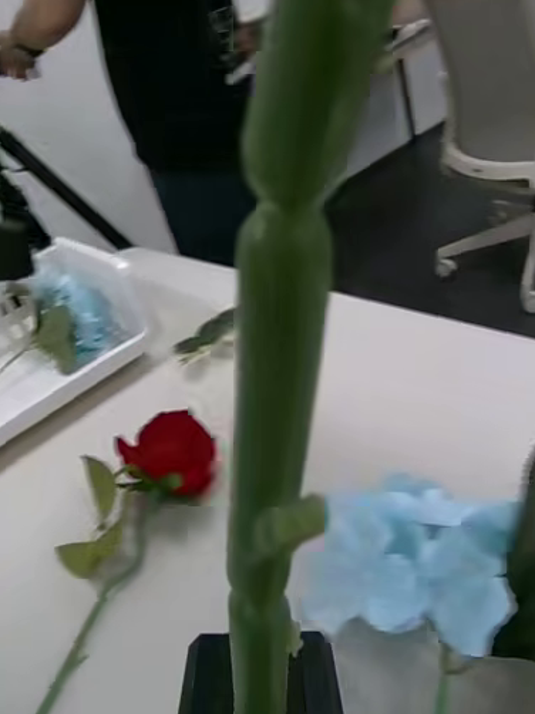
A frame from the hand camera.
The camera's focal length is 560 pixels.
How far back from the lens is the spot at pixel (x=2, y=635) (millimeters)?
413 millimeters
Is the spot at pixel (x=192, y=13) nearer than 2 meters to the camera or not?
Yep
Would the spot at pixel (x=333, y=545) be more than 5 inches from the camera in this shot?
Yep
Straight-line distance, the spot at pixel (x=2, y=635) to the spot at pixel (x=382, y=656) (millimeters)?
287 millimeters
